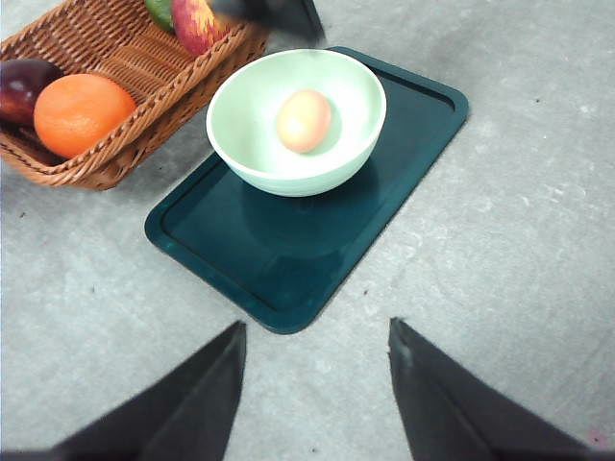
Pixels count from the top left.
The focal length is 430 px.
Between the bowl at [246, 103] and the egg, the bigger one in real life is the bowl.
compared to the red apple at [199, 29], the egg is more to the right in this shot.
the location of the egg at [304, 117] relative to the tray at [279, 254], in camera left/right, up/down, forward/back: 2 centimetres right, 11 centimetres up and 2 centimetres forward
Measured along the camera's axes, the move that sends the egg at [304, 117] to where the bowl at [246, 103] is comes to 5 centimetres left, 1 centimetre up and 1 centimetre forward.
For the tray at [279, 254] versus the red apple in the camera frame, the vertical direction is down.
